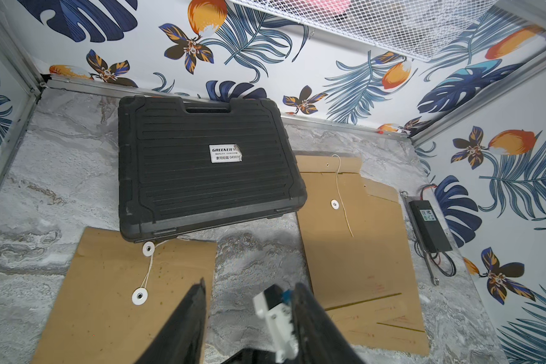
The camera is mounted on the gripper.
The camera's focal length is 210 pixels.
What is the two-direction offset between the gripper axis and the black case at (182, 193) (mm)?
It's 120 millimeters to the left and 105 millimeters down in the gripper's frame.
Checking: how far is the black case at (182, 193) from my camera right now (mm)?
I'd say 376 millimeters.
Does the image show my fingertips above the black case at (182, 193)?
No.
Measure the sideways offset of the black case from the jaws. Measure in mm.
Probably 120 millimeters to the left.
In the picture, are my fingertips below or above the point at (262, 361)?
In the picture, the fingertips are above the point at (262, 361).
